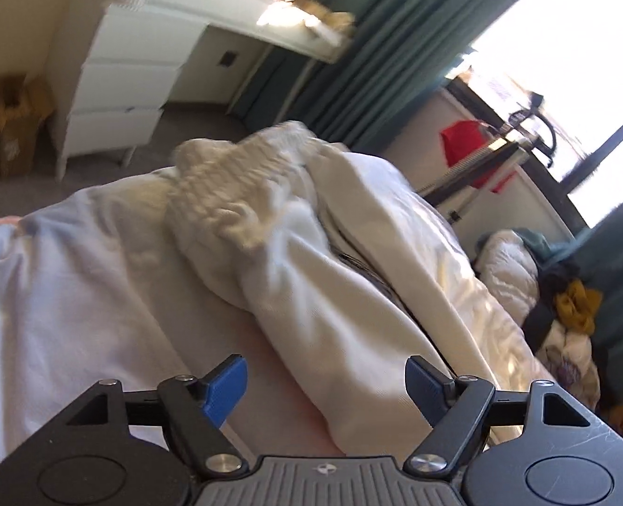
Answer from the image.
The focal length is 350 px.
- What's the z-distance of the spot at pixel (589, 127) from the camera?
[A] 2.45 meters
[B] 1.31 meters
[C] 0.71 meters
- B
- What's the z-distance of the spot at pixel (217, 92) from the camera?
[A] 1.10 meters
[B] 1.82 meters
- B
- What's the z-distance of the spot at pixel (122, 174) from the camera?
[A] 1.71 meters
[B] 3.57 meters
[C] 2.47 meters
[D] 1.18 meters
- D
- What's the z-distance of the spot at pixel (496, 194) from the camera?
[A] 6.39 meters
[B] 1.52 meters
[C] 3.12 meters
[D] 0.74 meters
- B
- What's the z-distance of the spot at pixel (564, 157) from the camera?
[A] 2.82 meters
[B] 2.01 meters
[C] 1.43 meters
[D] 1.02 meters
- C
